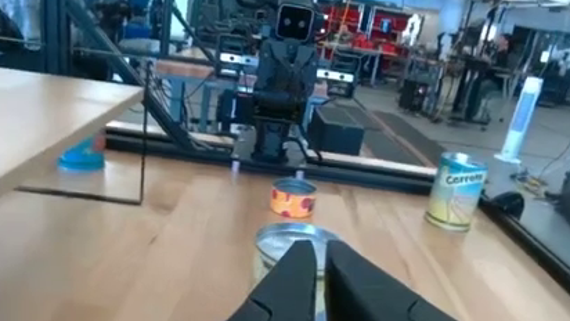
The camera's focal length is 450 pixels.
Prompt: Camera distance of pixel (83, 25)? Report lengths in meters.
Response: About 0.694m.

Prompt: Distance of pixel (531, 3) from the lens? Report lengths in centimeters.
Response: Roughly 468.3cm.

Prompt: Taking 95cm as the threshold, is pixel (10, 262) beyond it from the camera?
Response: no

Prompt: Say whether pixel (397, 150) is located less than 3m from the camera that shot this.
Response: no

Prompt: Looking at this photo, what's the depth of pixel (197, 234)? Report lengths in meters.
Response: Pixel (197, 234) sits about 0.512m away.

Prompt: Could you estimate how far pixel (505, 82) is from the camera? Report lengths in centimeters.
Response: Somewhere near 524.4cm.

